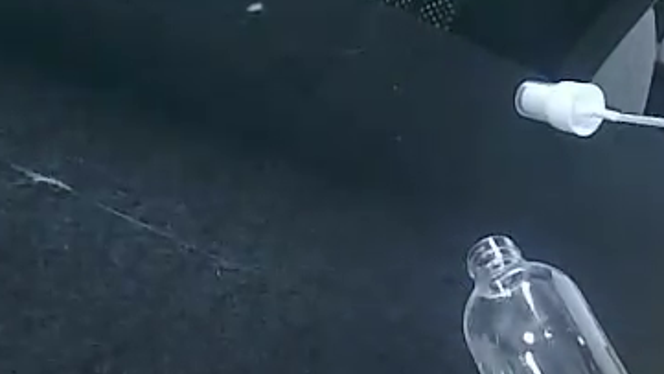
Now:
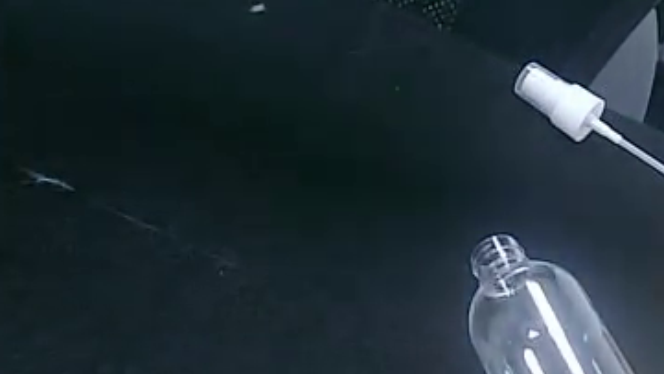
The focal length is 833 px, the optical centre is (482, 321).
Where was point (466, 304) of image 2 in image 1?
[462, 305]
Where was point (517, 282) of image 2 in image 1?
[514, 284]
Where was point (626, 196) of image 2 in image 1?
[625, 194]
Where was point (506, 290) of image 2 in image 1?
[502, 291]
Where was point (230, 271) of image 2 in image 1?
[228, 270]
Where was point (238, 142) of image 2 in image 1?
[236, 141]
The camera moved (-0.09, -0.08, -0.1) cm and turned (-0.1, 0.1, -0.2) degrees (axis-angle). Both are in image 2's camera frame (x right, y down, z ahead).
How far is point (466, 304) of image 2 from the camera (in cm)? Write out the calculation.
Same point in image 1: (462, 305)
Lens distortion: small
Corrected for the turn = (462, 305) rotated by (0.1, -0.1, 0.2) degrees = (461, 303)
Disparity in x = 461 - 466 = -5 px, too small to triangulate
Estimated depth ≈ 30.7 cm
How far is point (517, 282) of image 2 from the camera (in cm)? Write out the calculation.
Same point in image 1: (514, 284)
Lens distortion: small
Corrected for the turn = (514, 284) rotated by (0.1, -0.1, 0.2) degrees = (513, 283)
Disparity in x = 513 - 517 = -4 px, too small to triangulate
Estimated depth ≈ 26.6 cm
